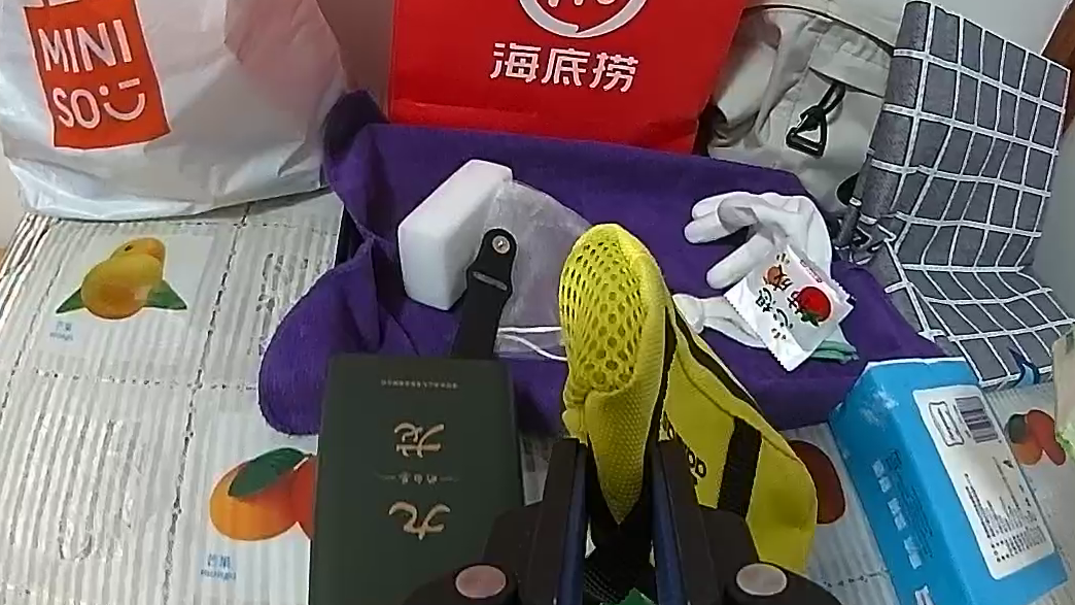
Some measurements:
Splitting the image with a vertical line between the orange logo and the white sponge block @ <439, 239>, is the orange logo in the left or right part? Left.
Would the test x > width / 2 evaluate to true for the grey checked cloth @ <954, 183>? Yes.
Which way, leftward or rightward in the camera's view, must the white sponge block @ <439, 239> be slid to knock into the orange logo? Leftward.
If you spun the picture half a turn, which of the white sponge block @ <439, 239> or the orange logo would sit lower in the frame? The orange logo.
